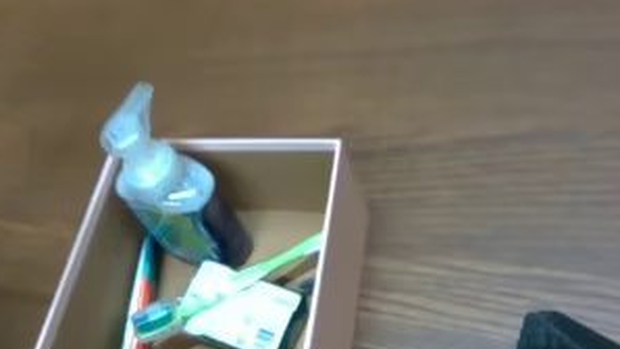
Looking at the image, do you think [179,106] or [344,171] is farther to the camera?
[179,106]

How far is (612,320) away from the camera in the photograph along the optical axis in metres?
0.48

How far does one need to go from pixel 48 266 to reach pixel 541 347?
58.6 cm

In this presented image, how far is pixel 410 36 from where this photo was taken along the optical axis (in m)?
0.66

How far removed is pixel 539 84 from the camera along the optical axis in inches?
23.49

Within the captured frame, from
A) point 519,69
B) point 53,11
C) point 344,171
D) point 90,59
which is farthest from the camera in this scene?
point 53,11

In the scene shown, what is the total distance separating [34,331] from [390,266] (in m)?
0.31

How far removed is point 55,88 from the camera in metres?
0.76

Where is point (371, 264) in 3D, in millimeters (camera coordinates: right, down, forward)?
(44, 67, 542)

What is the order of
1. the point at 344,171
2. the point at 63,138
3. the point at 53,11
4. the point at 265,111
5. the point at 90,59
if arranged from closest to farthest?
1. the point at 344,171
2. the point at 265,111
3. the point at 63,138
4. the point at 90,59
5. the point at 53,11

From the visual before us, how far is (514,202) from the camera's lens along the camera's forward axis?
1.783ft

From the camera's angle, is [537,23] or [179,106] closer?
[537,23]

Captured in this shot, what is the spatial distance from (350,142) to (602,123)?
19.2cm

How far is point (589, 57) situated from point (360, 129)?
19.4 cm

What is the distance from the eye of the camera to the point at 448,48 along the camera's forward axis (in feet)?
2.11

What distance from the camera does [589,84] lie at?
58.5 cm

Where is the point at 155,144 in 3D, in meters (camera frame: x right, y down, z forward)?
(-0.111, -0.021, 0.474)

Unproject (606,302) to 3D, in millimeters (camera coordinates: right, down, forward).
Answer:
(187, 80, 490)

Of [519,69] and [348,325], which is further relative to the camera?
[519,69]

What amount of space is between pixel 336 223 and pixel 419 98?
0.20 meters

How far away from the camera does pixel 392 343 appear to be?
1.656 ft

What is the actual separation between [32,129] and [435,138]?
43.6cm

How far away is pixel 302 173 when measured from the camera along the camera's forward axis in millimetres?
527
